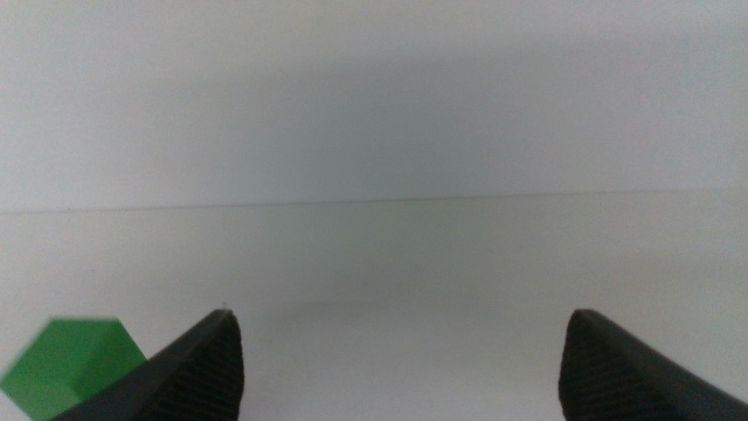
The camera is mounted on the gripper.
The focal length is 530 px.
Would the hand remain short of the green cube at <70, 368> following a 8 centimeters forward move along its axis? Reply YES or NO.
YES.

Is the green cube at <70, 368> leftwards compared to the claw? Reply YES or NO.
YES.

From the gripper's perspective, how far above or below its aim is the green cube at <70, 368>? Roughly is fine.
12 centimeters down relative to the gripper axis.

